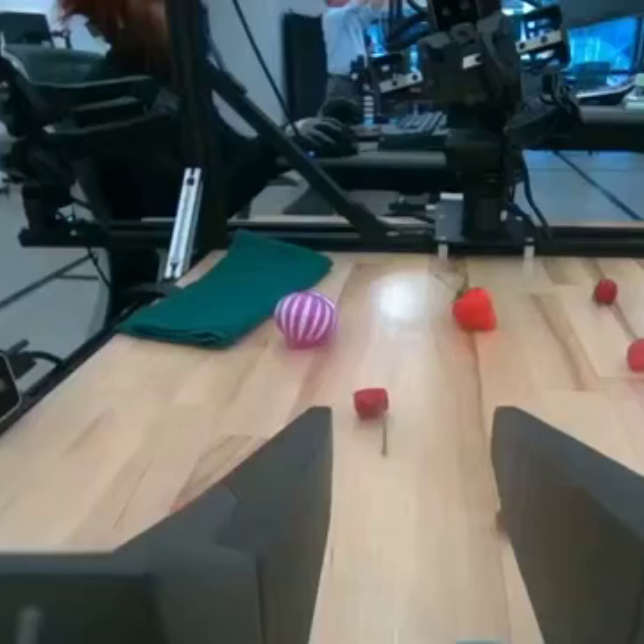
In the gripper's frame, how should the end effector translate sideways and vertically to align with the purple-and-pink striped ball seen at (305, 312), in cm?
Shift 6.4 cm to the left and 11.0 cm down.

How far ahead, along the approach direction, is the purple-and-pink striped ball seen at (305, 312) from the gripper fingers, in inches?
Close to 14.9 in.

